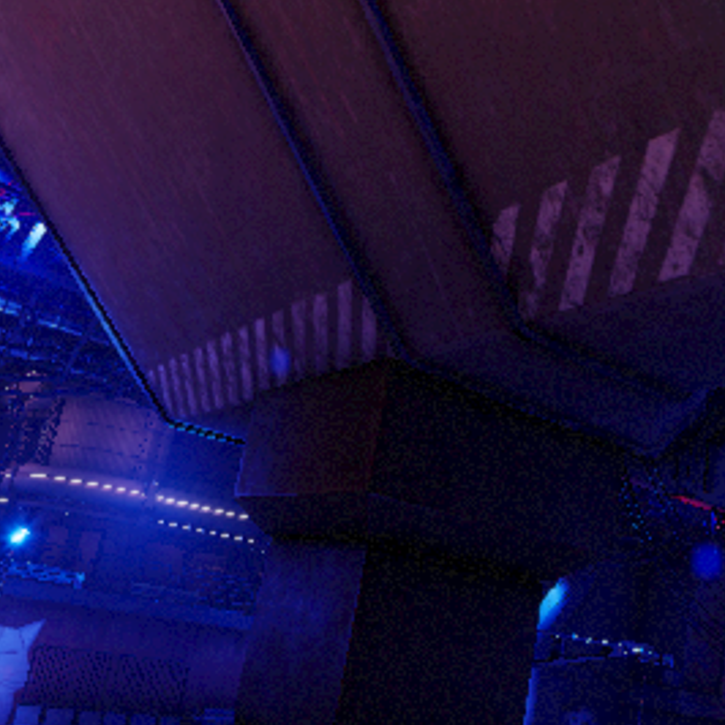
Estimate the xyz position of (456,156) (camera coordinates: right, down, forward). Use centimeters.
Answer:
(64, -130, 578)

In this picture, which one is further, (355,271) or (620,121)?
(355,271)

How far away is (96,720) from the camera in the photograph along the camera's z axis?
27.8 meters

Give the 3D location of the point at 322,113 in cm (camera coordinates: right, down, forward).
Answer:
(-24, -177, 662)

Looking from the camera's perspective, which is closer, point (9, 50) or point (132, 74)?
point (132, 74)

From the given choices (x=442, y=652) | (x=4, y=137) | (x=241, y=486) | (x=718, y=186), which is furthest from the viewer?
(x=4, y=137)

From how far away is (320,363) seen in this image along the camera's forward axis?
27.4 ft

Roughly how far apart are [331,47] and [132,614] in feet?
87.4

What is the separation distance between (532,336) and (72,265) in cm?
754

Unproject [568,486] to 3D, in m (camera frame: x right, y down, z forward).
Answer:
(2.02, 1.23, 8.21)

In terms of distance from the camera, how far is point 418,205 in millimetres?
6282

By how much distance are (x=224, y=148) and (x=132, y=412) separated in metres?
30.4

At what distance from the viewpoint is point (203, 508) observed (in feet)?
120

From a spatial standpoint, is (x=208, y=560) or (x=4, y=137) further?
(x=208, y=560)

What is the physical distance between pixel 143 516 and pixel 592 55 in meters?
33.0

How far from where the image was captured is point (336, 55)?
6231 millimetres

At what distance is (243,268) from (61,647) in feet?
75.8

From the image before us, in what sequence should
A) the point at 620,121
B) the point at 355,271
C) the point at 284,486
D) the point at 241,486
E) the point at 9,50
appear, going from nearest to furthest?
1. the point at 620,121
2. the point at 355,271
3. the point at 284,486
4. the point at 241,486
5. the point at 9,50

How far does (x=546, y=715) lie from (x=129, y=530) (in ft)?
62.2

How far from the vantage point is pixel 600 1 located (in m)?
4.51

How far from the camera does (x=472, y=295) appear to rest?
6.27 m

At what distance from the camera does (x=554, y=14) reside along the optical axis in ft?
15.6

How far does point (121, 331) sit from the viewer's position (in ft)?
38.6
